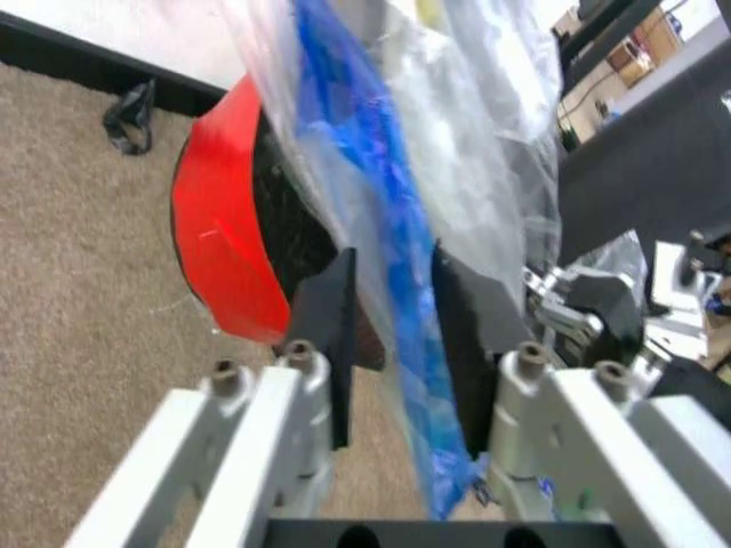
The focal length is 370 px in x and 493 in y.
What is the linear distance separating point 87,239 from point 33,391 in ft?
0.418

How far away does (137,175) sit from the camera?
0.457 m

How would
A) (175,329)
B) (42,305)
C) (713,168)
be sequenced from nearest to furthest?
(42,305), (175,329), (713,168)

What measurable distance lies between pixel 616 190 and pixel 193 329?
683mm

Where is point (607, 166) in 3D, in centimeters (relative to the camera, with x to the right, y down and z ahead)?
(42.6, -14.6, 64.6)

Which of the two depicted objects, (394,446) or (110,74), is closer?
(110,74)

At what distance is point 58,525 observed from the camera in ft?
1.042

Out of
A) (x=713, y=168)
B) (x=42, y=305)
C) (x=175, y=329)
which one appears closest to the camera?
(x=42, y=305)

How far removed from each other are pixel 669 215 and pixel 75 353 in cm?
83.1

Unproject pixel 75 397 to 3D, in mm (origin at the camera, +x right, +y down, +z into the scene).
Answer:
(-278, 87, 353)

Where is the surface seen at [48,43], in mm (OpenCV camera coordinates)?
(-343, -190, 399)

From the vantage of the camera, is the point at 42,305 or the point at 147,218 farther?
the point at 147,218

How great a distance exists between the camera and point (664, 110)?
603mm

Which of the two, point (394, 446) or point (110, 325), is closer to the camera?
point (110, 325)

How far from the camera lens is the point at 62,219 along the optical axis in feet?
1.284

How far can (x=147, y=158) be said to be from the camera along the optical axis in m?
0.471

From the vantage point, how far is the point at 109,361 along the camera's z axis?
379 millimetres

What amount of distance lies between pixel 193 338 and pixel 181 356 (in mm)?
22

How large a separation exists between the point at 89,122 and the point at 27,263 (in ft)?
0.489

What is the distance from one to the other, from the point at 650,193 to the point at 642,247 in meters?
0.068

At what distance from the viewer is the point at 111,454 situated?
35.6 cm

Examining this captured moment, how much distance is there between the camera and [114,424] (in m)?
0.366

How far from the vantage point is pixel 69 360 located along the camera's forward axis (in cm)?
35.9
